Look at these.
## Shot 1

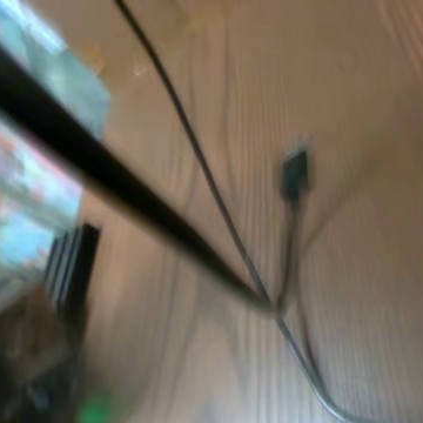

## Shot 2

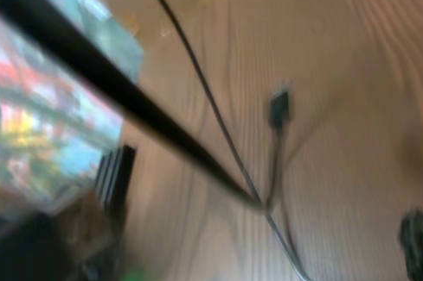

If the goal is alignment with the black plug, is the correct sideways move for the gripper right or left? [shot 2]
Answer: right
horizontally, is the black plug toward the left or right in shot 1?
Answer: right
